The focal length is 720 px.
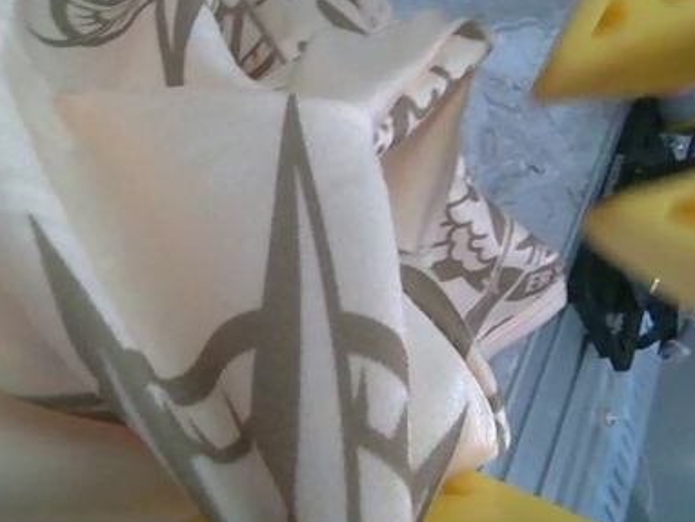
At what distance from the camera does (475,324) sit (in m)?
0.27

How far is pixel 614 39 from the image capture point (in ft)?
0.38

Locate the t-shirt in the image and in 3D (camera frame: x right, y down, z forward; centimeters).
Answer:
[233,299], at (-1.2, 0.4, 7.7)

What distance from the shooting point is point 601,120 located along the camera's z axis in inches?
16.76

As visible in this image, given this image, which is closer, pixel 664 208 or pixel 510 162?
pixel 664 208

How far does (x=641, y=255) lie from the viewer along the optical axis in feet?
0.39

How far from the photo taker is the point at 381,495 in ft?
0.22

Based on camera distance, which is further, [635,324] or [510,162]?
[635,324]

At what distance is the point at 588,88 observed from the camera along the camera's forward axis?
130 millimetres

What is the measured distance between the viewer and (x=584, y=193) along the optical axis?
0.40 m

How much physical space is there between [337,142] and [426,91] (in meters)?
0.04

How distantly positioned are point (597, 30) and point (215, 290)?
8.1cm

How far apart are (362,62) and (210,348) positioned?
0.06m

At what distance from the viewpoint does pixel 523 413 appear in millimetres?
321

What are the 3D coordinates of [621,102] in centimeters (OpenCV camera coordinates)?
(17.9, -10.4, 45.6)

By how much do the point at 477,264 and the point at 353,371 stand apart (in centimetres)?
19.3

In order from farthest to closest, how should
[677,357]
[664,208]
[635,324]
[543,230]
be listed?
[677,357], [635,324], [543,230], [664,208]

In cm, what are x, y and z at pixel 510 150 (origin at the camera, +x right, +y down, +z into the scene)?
(7.7, -5.3, 33.5)
